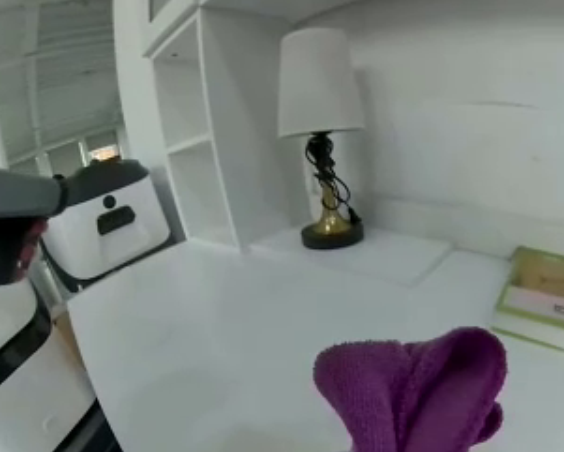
Question: If I'm looking through this camera, how far away is pixel (478,126) in centimeters? Format: JSON
Answer: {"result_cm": 43.1}

Question: How much farther than the cloth at pixel (416,387) is pixel (207,432) from the camera in centimeters? Format: JSON
Answer: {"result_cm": 16.1}

Question: Estimate the extra distance from the camera to pixel (276,132) compared with pixel (413,436). (Unit: centimeters) Format: JSON
Answer: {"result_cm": 63.9}

Question: Tell which is farther away: pixel (267,115) or pixel (270,404). Format: JSON
Answer: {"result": "pixel (267,115)"}

Question: What is the depth value of pixel (471,394) in centimeters? Format: JSON
Answer: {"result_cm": 6.3}

